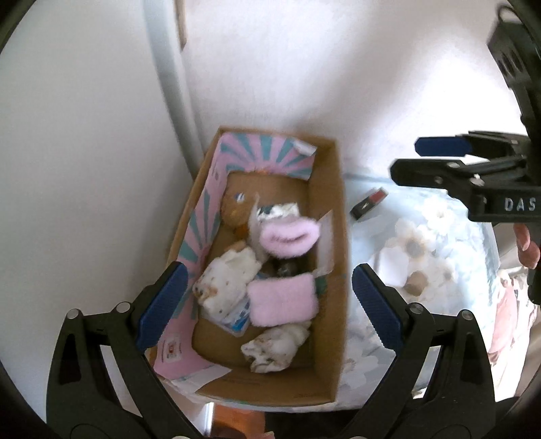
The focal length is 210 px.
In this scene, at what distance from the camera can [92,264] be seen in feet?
0.540

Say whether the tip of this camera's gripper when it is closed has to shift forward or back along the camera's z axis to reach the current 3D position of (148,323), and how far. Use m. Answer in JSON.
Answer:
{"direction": "back", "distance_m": 0.067}

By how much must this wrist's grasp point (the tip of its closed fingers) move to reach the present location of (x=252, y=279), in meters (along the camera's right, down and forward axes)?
(-0.022, 0.040, 0.129)

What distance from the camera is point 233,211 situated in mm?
308

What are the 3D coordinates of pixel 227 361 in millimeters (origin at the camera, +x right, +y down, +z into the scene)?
(-54, 183, 223)

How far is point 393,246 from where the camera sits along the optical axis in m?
0.316

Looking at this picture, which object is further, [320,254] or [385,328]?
[320,254]

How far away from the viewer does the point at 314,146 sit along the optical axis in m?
0.290

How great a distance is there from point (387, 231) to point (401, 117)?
7.85 inches

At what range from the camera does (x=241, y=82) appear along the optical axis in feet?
0.778

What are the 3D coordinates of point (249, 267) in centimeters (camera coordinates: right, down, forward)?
(-2.5, 5.8, 25.4)

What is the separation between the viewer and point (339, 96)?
244 millimetres

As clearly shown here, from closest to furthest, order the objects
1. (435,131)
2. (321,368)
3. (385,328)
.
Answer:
(385,328) < (321,368) < (435,131)

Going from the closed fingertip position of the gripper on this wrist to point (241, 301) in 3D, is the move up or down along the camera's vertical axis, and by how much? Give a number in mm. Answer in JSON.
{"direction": "down", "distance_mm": 62}

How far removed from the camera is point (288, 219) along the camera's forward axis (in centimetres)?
29.2

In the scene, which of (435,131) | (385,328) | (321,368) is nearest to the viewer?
(385,328)

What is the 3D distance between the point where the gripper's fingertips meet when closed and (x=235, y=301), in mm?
123

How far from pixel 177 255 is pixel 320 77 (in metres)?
0.284

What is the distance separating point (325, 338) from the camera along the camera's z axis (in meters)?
0.203

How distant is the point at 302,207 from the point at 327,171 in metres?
0.076

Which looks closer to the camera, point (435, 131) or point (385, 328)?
point (385, 328)

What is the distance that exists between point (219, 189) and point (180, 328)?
0.682 ft

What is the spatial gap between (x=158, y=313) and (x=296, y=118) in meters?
0.302

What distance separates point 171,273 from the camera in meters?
0.088

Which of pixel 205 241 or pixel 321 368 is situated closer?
pixel 321 368

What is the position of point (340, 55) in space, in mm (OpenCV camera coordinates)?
(91, -210, 190)

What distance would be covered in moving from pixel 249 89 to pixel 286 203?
18.6 centimetres
